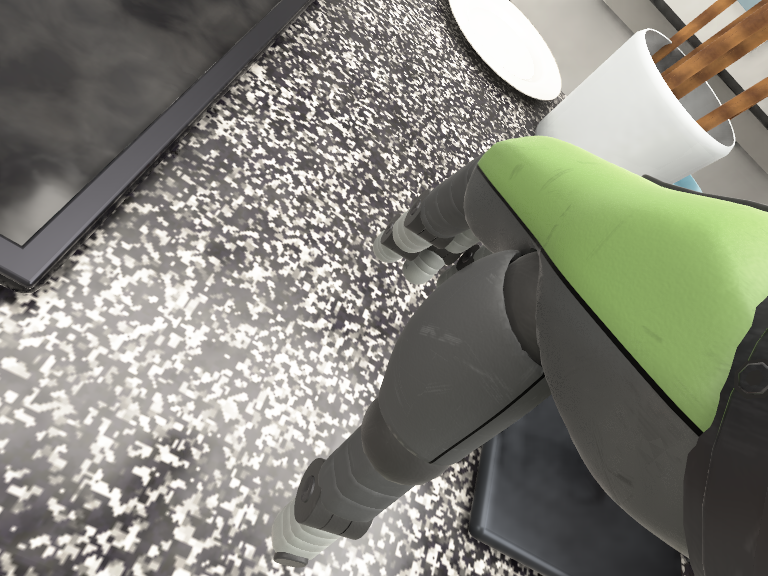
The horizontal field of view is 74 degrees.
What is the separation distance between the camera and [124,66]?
15.90 inches

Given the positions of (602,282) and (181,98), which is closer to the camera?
(602,282)

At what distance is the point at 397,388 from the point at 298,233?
1.202 ft

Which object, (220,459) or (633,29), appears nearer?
(220,459)

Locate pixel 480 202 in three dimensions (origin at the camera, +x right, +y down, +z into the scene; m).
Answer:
(0.023, -0.020, 0.119)

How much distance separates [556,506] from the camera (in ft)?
1.525

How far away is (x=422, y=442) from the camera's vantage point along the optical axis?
0.338 ft

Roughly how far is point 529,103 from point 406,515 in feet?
2.260

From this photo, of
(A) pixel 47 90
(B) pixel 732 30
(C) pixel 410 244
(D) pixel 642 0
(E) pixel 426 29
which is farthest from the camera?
(D) pixel 642 0

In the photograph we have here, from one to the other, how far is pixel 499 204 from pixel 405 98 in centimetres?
57.3

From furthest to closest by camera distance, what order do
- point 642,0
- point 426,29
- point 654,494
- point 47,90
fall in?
1. point 642,0
2. point 426,29
3. point 47,90
4. point 654,494

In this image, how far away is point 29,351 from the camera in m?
0.304

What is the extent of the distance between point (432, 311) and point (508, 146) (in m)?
0.051

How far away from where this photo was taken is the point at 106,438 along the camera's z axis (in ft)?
1.007

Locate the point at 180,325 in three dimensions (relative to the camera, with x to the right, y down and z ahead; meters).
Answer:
(-0.145, 0.027, 0.361)

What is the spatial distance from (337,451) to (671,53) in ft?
2.837

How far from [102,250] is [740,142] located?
1.678 metres

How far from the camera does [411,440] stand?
10.4 cm

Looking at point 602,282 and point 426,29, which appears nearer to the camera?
point 602,282

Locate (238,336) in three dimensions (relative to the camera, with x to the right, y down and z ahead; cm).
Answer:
(-11.0, 3.7, 38.1)

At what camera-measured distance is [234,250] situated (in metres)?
0.410

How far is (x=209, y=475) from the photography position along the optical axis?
0.330 meters

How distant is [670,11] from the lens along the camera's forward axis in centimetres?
126.9
